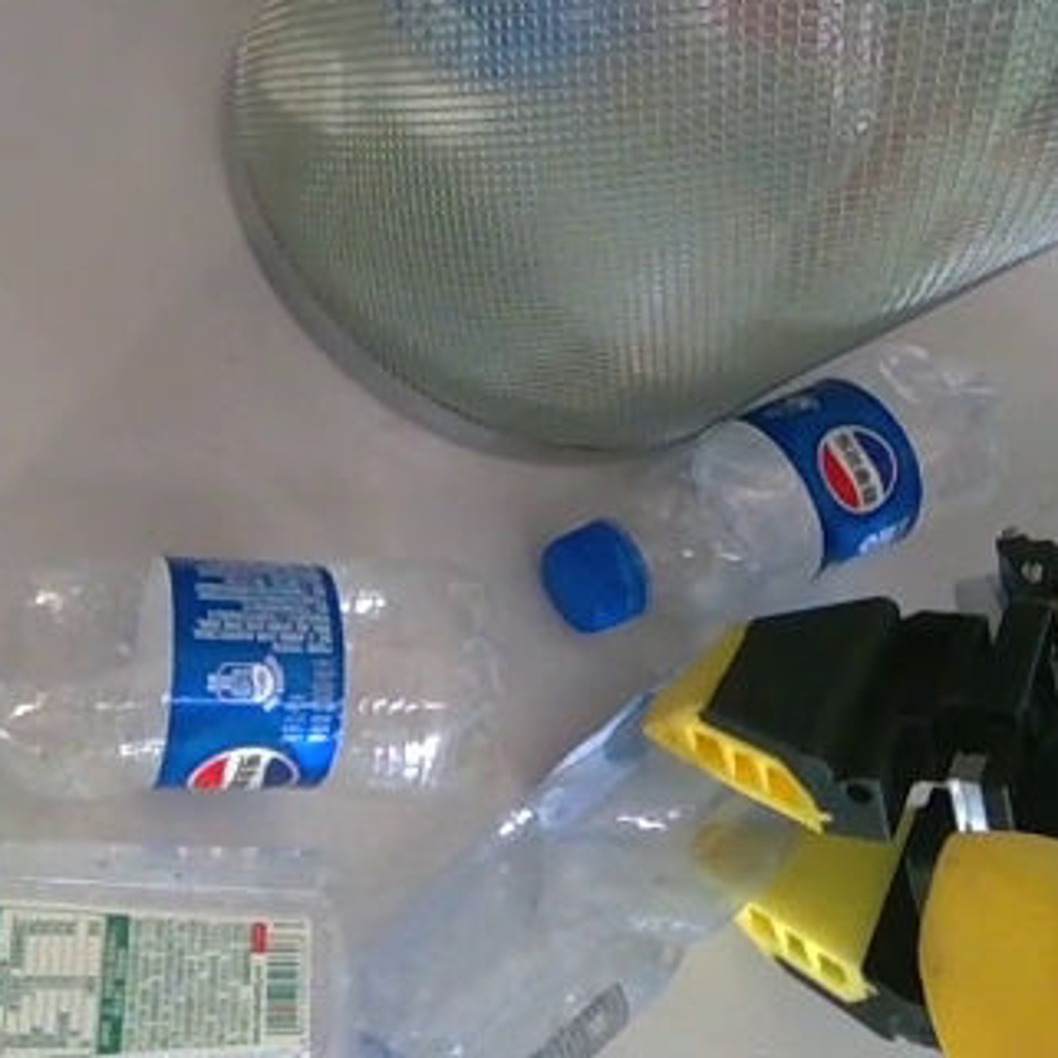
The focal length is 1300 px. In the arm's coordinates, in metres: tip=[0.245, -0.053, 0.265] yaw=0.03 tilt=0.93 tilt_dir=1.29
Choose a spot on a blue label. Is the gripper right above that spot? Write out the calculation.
Blue label: at (262, 637)
Where the gripper would land: (15, 966)
Error right in the picture ≈ 0.049 m
Error up in the picture ≈ 0.071 m
Picture right, in the arm's axes = (cos(yaw), sin(yaw)) = (cos(0.03), sin(0.03)) = (1.000, 0.030)
Picture up, in the arm's axes = (-sin(yaw), cos(yaw)) = (-0.030, 1.000)
Move = error right × picture right + error up × picture up = 0.049 × (1.000, 0.030) + 0.071 × (-0.030, 1.000) = (0.047, 0.072) m
Target = tip + move = (0.245, -0.053) + (0.047, 0.072) = (0.292, 0.019) m
Distance to move = √(0.047² + 0.072²) = 0.086 m
Lined up (within 0.02 m)? 0.086 ≥ 0.02, so no
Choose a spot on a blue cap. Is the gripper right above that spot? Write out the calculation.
Blue cap: at (598, 581)
Where the gripper would land: (15, 966)
Error right in the picture ≈ 0.158 m
Error up in the picture ≈ 0.102 m
Picture right, in the arm's axes = (cos(yaw), sin(yaw)) = (cos(0.03), sin(0.03)) = (1.000, 0.030)
Picture up, in the arm's axes = (-sin(yaw), cos(yaw)) = (-0.030, 1.000)
Move = error right × picture right + error up × picture up = 0.158 × (1.000, 0.030) + 0.102 × (-0.030, 1.000) = (0.155, 0.107) m
Target = tip + move = (0.245, -0.053) + (0.155, 0.107) = (0.400, 0.054) m
Distance to move = √(0.155² + 0.107²) = 0.188 m
Lined up (within 0.02 m)? 0.188 ≥ 0.02, so no
